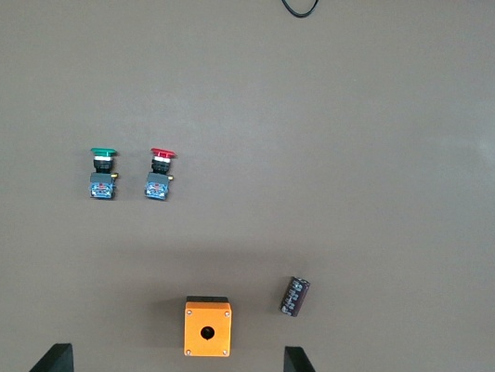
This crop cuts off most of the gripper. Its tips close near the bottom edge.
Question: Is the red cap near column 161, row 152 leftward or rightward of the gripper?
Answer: Left

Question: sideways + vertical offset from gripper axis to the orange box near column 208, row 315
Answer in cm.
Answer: 1.9 centimeters to the right; 12.7 centimeters down

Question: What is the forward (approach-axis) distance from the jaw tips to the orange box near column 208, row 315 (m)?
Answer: Approximately 0.384 meters

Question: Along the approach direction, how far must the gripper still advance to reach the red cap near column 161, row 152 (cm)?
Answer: Approximately 41.9 centimeters

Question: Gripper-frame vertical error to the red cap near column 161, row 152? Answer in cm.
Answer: 12.5 centimeters up

